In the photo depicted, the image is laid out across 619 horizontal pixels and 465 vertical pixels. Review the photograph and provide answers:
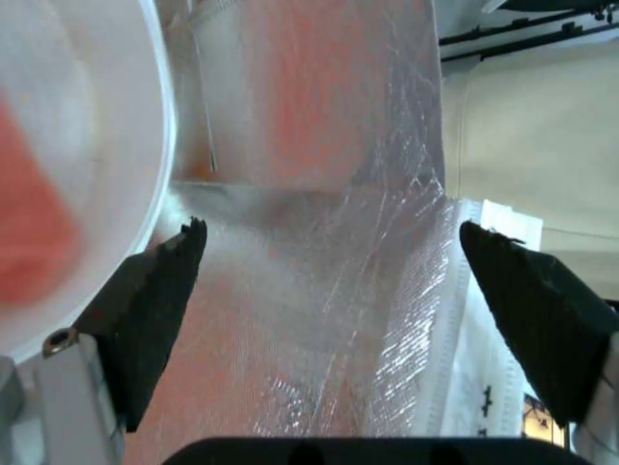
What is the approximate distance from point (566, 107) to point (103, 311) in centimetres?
66.3

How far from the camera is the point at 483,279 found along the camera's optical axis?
4.30 inches

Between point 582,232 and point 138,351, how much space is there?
0.636 metres

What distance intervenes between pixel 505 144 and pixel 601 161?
13.2 cm

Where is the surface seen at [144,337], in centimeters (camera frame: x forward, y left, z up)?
(8.6, 4.6, -2.2)

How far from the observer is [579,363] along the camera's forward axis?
7.4 cm

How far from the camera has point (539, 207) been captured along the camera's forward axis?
1.764 ft

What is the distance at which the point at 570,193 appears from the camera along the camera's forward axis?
50.4 centimetres

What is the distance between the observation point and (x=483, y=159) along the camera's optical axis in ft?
1.894

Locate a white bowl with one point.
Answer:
[84, 130]

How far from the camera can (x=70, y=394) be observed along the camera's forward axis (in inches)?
2.37

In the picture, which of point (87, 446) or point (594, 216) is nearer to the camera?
point (87, 446)

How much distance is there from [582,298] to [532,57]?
0.635m

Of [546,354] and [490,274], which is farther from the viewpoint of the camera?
[490,274]

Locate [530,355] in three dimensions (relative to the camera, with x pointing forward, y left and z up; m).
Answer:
(0.089, -0.063, -0.026)

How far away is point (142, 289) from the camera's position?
0.275 feet

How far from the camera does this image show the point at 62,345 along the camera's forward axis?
2.65 inches

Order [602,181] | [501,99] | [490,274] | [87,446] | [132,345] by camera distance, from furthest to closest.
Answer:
[501,99]
[602,181]
[490,274]
[132,345]
[87,446]
